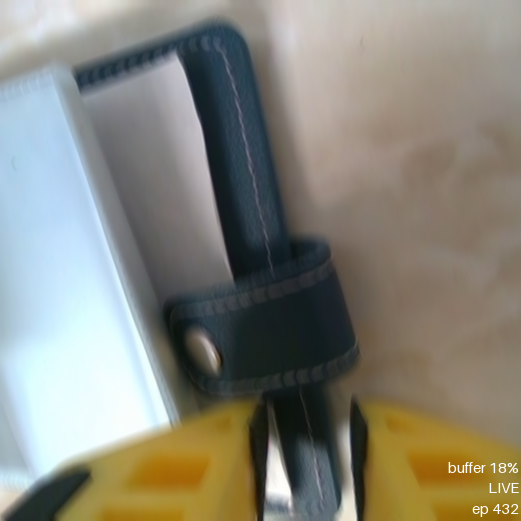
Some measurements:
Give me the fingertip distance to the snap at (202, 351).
1.1 in.
